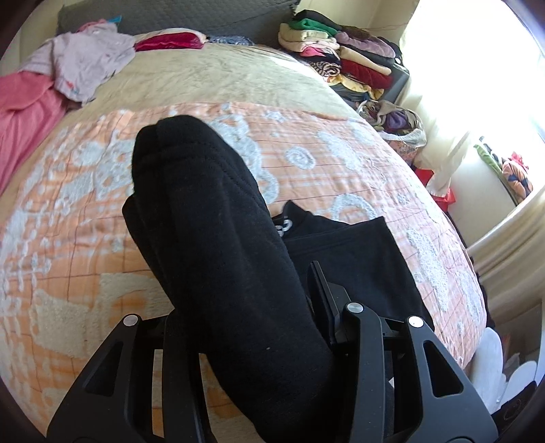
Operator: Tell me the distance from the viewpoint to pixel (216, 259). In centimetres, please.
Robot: around 6.6 centimetres
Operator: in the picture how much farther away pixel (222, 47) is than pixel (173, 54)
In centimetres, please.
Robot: around 23.6 centimetres
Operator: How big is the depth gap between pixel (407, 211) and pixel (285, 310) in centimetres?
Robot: around 31.7 centimetres
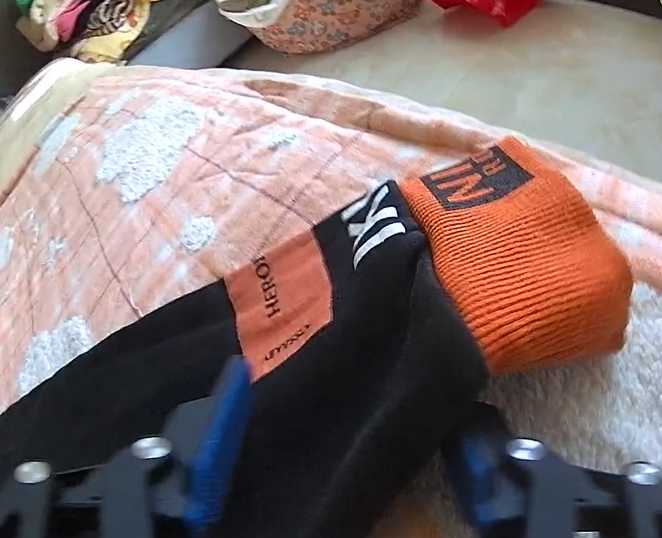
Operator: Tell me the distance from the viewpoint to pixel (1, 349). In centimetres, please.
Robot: around 23.4 centimetres
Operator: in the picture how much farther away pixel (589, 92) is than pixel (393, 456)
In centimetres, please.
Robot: around 64.2 centimetres
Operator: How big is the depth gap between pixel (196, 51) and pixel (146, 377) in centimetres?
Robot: around 112.1 centimetres
